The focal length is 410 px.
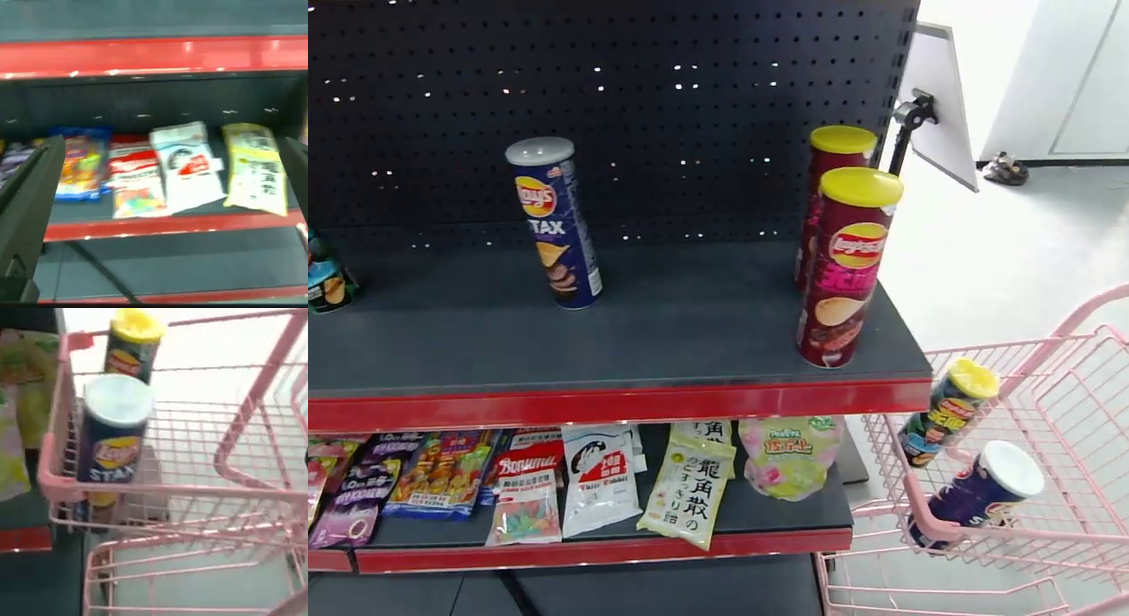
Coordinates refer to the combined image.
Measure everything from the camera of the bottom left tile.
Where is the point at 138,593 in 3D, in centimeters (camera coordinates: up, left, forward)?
(-35.8, 4.6, 112.4)

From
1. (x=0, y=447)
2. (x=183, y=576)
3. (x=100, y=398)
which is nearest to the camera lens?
(x=100, y=398)

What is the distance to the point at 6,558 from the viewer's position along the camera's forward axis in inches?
39.96

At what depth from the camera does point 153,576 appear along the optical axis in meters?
1.146

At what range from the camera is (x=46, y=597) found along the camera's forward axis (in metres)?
0.961

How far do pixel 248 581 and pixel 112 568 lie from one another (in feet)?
1.337

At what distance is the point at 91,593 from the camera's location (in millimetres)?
1018

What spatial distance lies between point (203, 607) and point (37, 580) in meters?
0.454

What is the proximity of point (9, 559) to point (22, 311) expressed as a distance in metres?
0.621

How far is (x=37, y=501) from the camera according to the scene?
0.670m

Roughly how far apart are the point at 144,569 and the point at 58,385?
0.760m

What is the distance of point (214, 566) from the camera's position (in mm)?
1206

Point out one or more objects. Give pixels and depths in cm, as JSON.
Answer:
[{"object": "blue cart can", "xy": [115, 424], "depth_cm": 38.0}, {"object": "green cart can", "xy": [133, 342], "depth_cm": 48.2}]

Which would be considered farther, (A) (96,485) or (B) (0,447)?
(B) (0,447)

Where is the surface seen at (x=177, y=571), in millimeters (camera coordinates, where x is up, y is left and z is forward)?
(-306, -62, 1170)

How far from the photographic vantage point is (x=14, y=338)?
67.1 centimetres

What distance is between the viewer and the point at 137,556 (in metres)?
1.185

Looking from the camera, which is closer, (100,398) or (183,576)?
(100,398)
